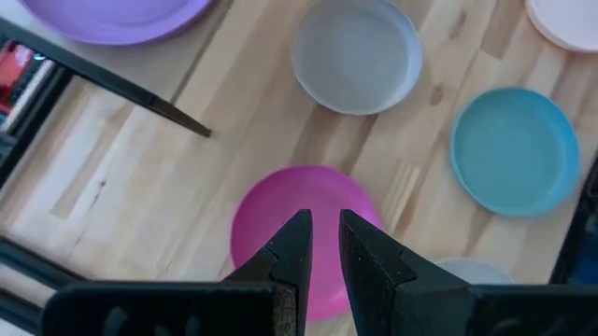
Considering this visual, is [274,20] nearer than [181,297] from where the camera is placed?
No

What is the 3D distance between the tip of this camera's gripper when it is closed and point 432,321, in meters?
0.063

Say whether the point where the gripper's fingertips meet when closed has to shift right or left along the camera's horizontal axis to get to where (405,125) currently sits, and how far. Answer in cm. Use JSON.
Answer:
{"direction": "right", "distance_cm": 14.0}

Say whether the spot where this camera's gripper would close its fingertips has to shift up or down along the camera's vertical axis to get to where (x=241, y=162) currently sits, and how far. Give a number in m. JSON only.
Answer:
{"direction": "up", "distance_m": 0.030}

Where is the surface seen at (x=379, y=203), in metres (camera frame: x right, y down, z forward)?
(0.109, 0.046, 0.421)

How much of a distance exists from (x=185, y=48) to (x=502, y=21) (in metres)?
0.482

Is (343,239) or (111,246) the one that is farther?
(111,246)

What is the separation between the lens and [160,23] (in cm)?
42.3

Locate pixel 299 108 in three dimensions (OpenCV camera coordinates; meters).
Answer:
(-0.003, -0.089, 0.430)

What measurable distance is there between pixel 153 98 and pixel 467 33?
45.7 cm

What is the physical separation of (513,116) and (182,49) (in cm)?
49.3

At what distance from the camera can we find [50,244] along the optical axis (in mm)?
391

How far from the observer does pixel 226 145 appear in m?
0.419

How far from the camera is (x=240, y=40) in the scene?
0.437 meters

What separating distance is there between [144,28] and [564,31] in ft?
2.066

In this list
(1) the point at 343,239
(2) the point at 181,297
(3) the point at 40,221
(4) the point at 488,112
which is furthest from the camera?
(4) the point at 488,112

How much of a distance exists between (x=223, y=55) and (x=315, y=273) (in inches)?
13.02

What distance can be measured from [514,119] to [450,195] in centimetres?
15.3

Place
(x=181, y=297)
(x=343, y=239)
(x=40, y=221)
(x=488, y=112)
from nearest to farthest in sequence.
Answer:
(x=181, y=297) < (x=343, y=239) < (x=40, y=221) < (x=488, y=112)

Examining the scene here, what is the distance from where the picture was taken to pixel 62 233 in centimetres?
39.3

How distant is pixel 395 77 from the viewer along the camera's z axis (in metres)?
0.442

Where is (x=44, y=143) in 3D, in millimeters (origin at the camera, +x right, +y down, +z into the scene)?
(-347, -38, 404)

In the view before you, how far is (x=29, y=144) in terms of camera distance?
1.310ft

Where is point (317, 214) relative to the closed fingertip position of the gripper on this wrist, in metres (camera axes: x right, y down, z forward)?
(0.011, 0.039, 0.300)

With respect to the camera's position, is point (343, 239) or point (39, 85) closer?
point (343, 239)

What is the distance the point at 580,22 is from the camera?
467mm

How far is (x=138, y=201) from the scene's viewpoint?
0.403 metres
